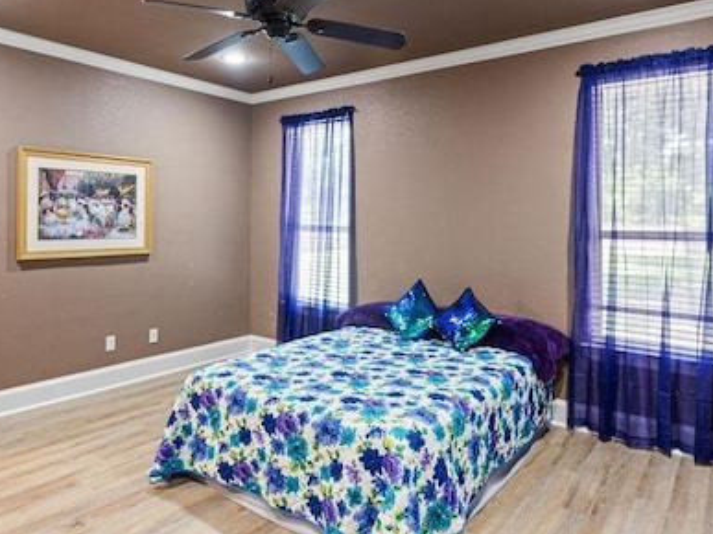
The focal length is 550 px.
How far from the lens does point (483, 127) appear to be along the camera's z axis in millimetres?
4276

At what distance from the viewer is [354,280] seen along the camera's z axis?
508 centimetres

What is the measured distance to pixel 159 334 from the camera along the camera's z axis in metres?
5.03

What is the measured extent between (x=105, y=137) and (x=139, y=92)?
0.52m

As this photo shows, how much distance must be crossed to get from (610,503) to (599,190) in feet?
6.36

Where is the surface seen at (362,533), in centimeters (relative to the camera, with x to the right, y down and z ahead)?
(2, 110, 232)

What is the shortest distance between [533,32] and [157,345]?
403 cm

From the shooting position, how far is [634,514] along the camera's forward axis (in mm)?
2813

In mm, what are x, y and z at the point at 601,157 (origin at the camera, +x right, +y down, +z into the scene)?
(1629, -733, 3724)

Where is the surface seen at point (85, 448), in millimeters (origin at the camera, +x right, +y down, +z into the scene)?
(-1711, 1143, 3480)

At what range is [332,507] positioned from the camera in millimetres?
2414

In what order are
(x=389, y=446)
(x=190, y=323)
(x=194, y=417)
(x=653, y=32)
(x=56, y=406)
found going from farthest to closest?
(x=190, y=323) > (x=56, y=406) > (x=653, y=32) > (x=194, y=417) > (x=389, y=446)

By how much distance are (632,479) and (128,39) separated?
439 cm

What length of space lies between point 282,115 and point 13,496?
3.93 m

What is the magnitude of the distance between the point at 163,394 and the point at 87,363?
2.20 feet

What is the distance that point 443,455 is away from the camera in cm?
244

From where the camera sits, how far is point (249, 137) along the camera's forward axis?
579 cm

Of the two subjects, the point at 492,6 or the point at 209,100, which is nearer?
the point at 492,6

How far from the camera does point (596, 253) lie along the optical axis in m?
3.78

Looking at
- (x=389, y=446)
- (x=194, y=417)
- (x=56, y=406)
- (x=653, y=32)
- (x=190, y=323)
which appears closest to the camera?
(x=389, y=446)

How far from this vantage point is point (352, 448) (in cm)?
237

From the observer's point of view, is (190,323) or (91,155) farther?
(190,323)

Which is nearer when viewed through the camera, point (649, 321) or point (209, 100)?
point (649, 321)
